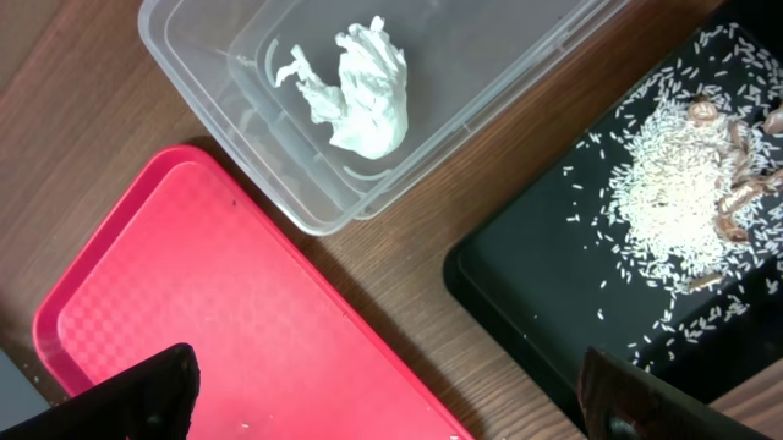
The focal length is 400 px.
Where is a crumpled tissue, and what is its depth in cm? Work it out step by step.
Pixel: (355, 84)
Edges: (310, 112), (407, 75)
Span in the image = sqrt((407 - 310)^2 + (112 - 75)^2) = 104 px
True span: about 7.7 cm
Depth = focal length * true span / span in the image = 400 * 7.7 / 104 = 29.6 cm
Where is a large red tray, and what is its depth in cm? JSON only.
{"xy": [220, 304], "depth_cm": 37.1}
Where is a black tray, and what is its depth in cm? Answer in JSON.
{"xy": [552, 281], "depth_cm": 30.7}
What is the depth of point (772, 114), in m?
0.261
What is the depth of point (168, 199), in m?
0.371
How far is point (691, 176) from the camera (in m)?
0.275
